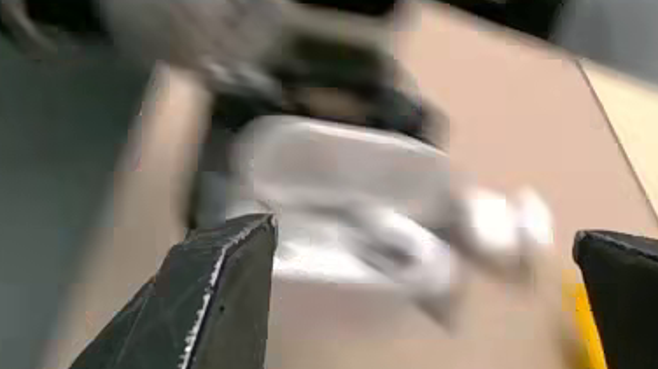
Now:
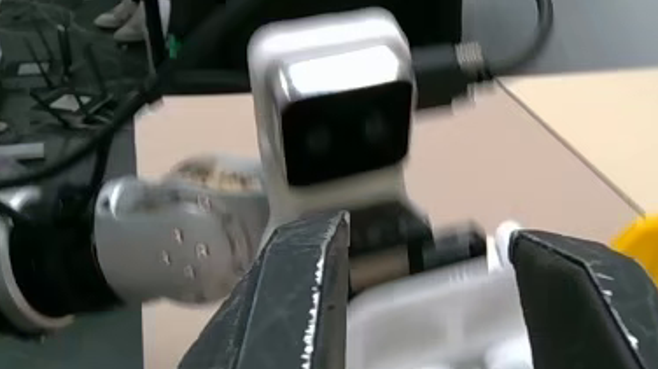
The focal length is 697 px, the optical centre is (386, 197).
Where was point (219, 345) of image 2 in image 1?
on the gripper
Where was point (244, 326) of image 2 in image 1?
on the gripper
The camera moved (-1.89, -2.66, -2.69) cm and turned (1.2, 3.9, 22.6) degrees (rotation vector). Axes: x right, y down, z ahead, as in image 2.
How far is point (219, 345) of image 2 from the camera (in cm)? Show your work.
Same point in image 1: it moves with the camera, so can't triangulate
Depth ≈ 6.5 cm
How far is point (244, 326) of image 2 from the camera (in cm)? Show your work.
Same point in image 1: it moves with the camera, so can't triangulate
Depth ≈ 6.7 cm
